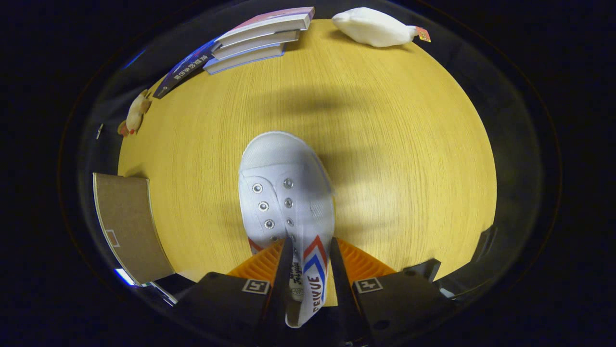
| camera-to-surface at (305, 204) distance (mm) | 127 |
| the surface at (319, 193) depth value (mm) | 130 |
| measured depth of the surface at (220, 192) (mm) | 180 |
| farther object (the surface at (223, 99) | the table at (385, 144)) | surface at (223, 99) |
